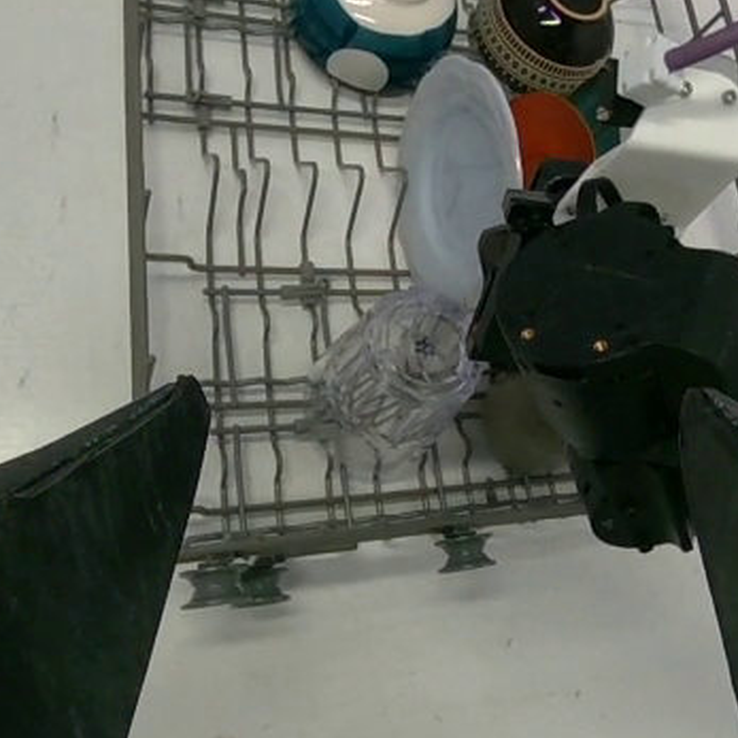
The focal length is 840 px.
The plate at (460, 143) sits 36.1 cm from the gripper's fingertips.
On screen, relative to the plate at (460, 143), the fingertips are lower.
